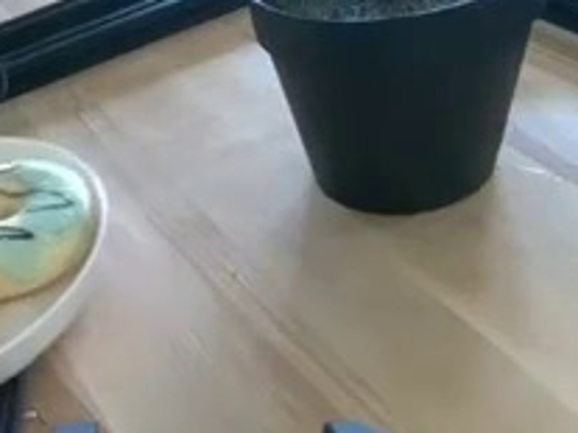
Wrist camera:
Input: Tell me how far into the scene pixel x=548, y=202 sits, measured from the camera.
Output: Approximately 40.4 centimetres.
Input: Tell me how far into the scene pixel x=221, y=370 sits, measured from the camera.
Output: Approximately 34.0 centimetres.
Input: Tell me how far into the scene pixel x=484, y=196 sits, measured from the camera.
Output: Approximately 41.1 centimetres.
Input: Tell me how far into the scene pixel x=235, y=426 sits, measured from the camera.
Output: Approximately 31.6 centimetres.
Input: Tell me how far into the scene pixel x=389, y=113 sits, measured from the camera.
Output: Approximately 37.0 centimetres.
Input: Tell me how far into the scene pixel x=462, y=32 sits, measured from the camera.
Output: Approximately 34.5 centimetres.
